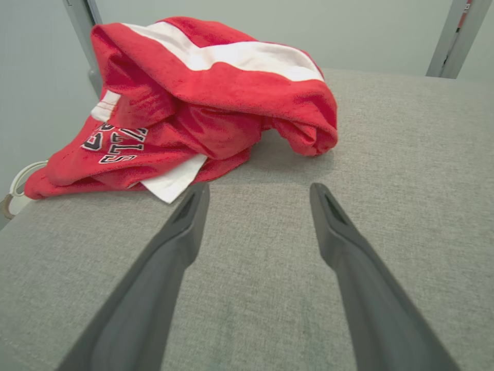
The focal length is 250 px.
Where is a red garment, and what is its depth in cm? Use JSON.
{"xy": [206, 86], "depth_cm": 17.5}
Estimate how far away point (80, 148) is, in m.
0.203
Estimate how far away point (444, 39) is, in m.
0.577
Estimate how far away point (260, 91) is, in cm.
17.7
